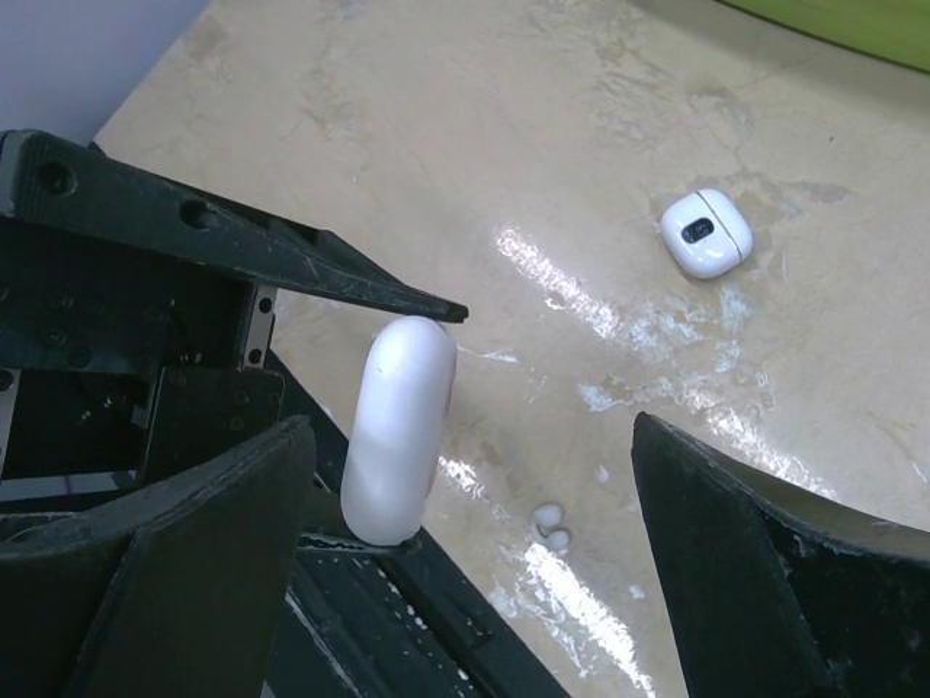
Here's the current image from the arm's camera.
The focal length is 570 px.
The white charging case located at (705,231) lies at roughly 34.2 cm from the camera.
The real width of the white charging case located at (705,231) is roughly 4.5 cm.
